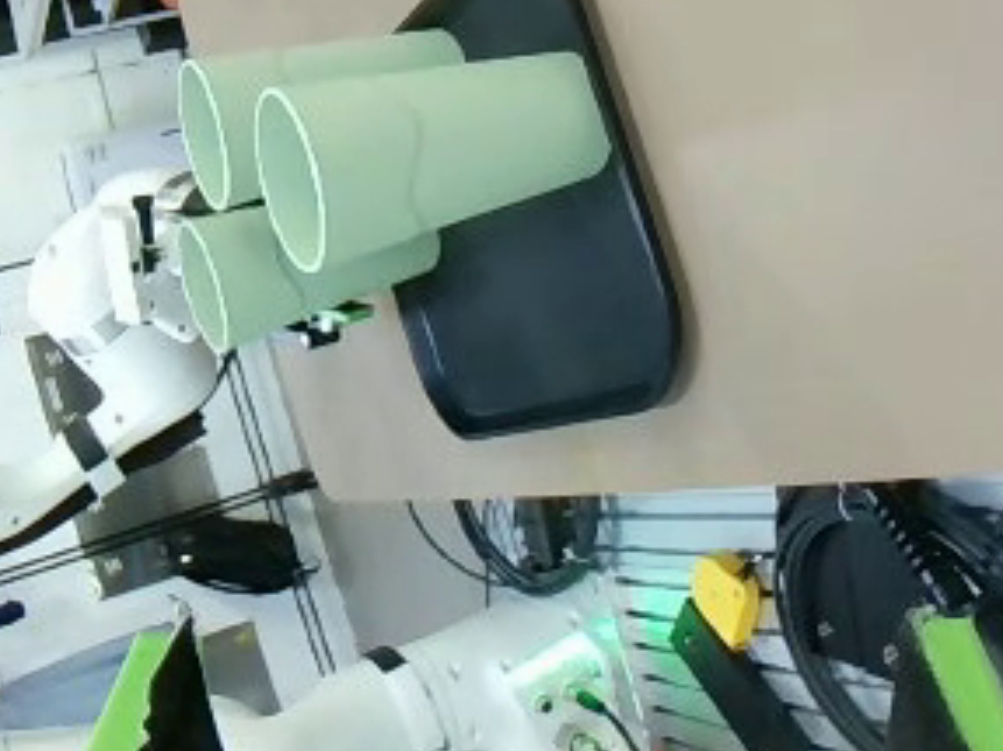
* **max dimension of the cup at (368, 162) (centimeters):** 16.5
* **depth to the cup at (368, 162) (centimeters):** 54.6
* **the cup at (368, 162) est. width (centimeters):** 7.1
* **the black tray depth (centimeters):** 73.1
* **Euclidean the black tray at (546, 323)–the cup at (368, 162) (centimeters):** 21.4
